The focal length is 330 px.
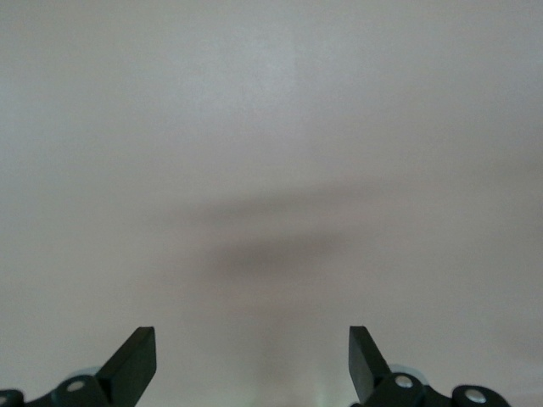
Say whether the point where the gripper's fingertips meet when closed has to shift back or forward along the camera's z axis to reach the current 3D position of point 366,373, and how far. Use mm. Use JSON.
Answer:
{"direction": "back", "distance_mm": 44}

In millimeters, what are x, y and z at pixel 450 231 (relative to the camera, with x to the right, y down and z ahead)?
(293, 40, 544)

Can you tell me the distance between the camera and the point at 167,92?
48.6cm

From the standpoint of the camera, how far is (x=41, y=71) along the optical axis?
0.48 meters

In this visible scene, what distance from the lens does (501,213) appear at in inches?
21.16

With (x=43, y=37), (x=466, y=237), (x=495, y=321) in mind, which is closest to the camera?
(x=43, y=37)

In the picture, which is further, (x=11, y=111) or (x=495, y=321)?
(x=495, y=321)

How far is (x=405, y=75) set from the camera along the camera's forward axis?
0.48 m

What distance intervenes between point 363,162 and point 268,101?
17.4 cm

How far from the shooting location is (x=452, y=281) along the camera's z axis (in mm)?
566

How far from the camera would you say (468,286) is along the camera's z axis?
56.8cm

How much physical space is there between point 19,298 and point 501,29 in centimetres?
87.7

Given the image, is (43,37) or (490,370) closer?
(43,37)

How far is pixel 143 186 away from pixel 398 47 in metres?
0.44

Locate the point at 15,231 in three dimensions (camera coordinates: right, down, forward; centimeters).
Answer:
(-42.3, 3.9, 53.3)

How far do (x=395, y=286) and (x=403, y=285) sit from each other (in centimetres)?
1.3

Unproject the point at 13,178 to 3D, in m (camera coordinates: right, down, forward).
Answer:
(-0.411, -0.045, 0.513)

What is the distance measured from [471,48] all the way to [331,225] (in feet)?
1.09

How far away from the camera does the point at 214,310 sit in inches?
22.58

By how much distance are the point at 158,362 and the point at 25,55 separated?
538 mm

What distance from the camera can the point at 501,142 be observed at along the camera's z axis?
51.0 cm

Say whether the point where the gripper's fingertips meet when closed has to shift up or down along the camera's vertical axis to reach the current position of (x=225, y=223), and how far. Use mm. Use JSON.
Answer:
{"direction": "up", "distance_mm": 36}

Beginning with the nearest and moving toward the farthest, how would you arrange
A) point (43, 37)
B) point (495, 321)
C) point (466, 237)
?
point (43, 37), point (466, 237), point (495, 321)

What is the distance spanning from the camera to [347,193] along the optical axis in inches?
20.73

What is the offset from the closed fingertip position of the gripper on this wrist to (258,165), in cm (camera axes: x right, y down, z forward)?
(-1.4, -12.7, 35.0)

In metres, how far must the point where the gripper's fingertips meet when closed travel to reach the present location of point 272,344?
0.47
